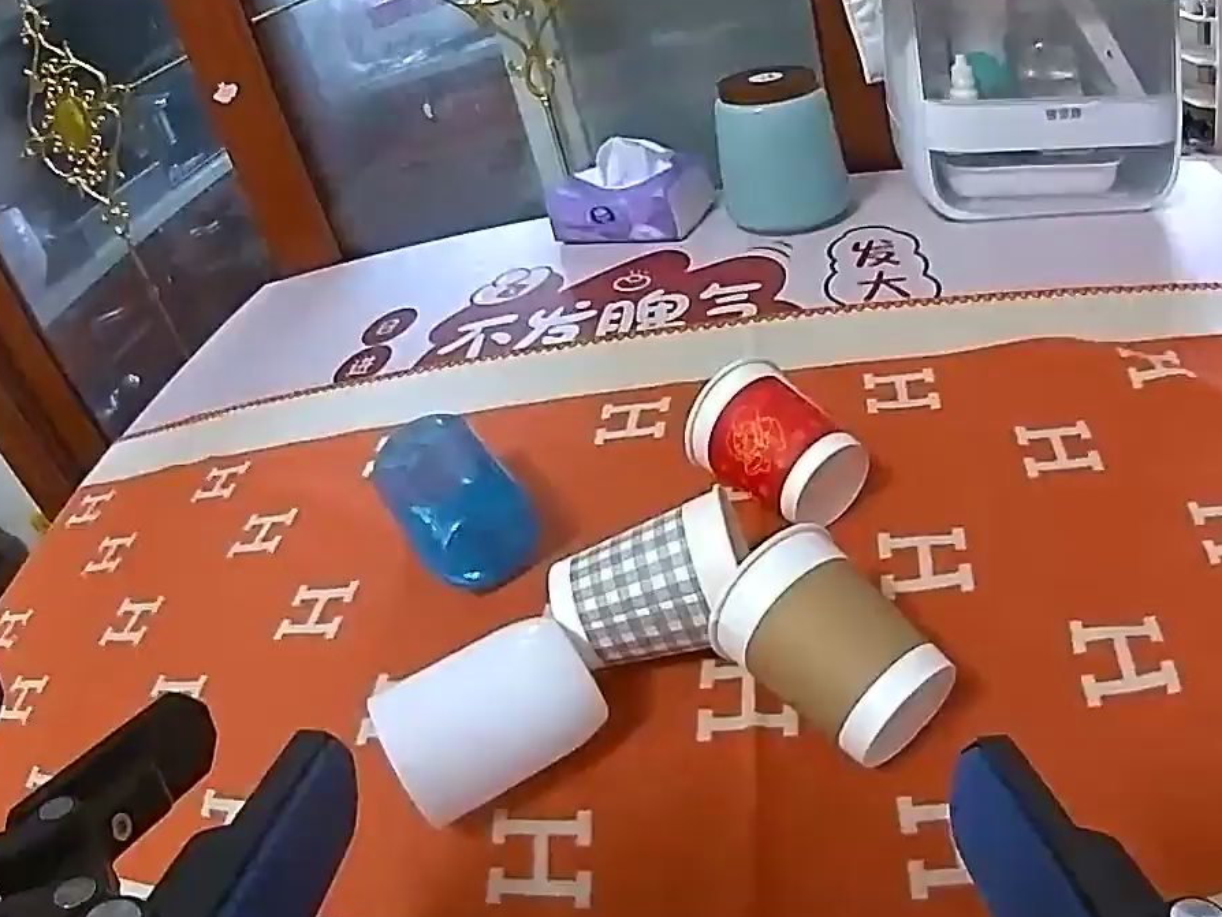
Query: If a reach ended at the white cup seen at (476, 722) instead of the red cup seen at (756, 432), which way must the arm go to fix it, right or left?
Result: Right
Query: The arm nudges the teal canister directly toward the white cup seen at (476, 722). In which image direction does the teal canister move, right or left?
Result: Left
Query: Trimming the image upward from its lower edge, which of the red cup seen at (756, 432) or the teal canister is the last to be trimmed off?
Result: The teal canister
